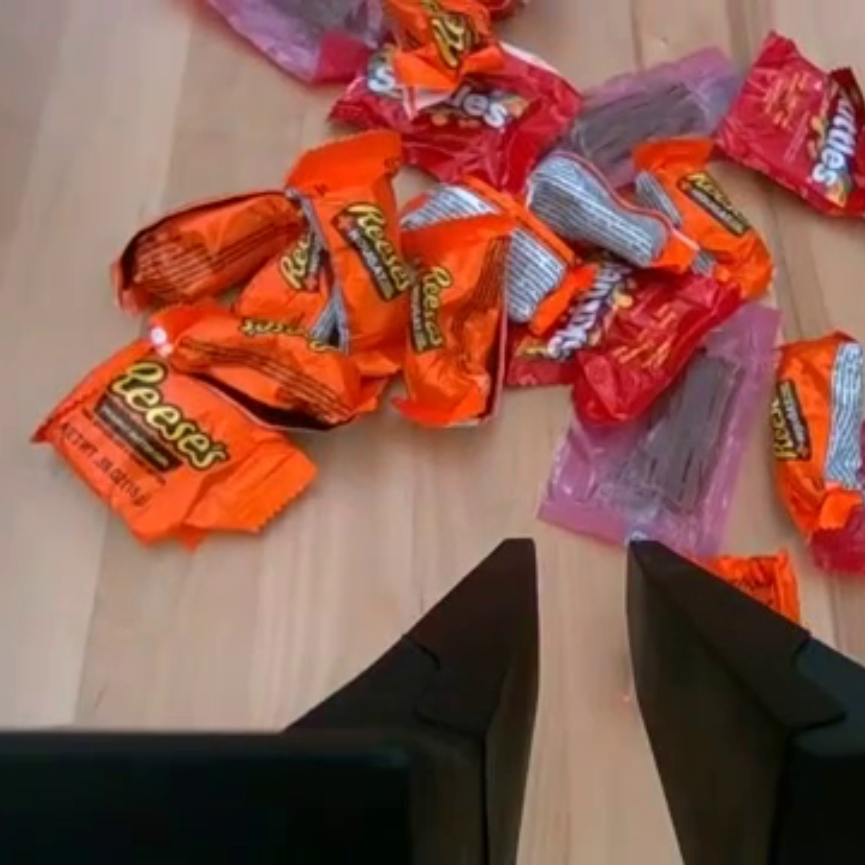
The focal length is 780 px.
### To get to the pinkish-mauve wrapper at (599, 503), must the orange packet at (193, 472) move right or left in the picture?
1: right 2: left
1

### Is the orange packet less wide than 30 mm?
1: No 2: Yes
1

